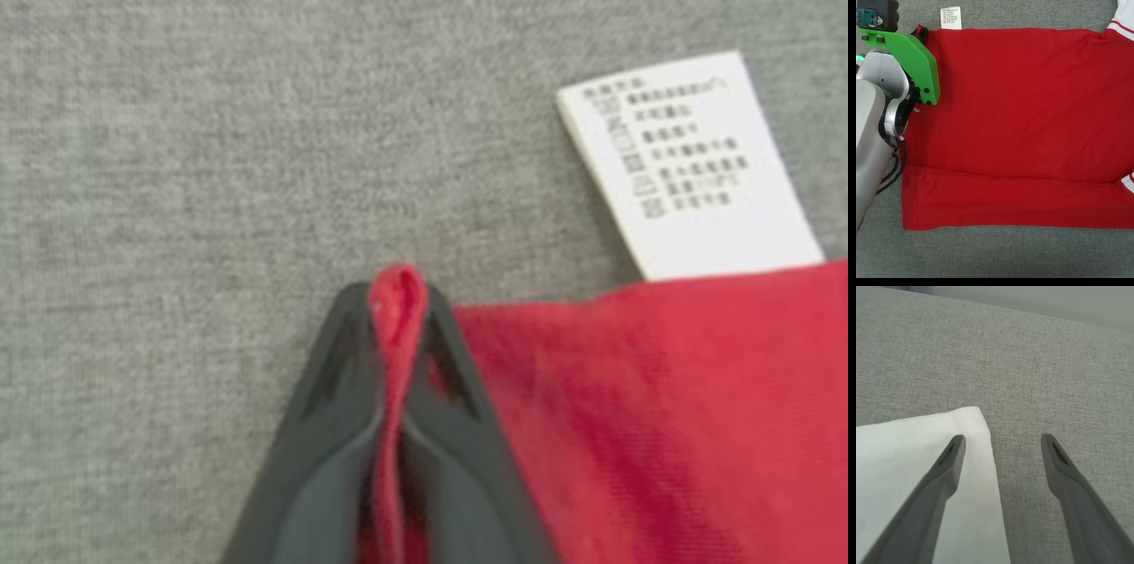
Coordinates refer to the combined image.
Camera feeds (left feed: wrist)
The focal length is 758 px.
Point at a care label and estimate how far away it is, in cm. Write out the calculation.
Position in the image: (692, 166)
Opposite edges: (643, 67), (731, 274)
Size in pixels = sqrt((731 - 643)^2 + (274 - 67)^2) = 225 px
Real size: about 2.9 cm
Depth = focal length * real size / size in pixels = 758 * 2.9 / 225 = 9.8 cm
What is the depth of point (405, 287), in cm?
8.9
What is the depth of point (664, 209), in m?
0.09
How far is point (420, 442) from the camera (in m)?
0.08
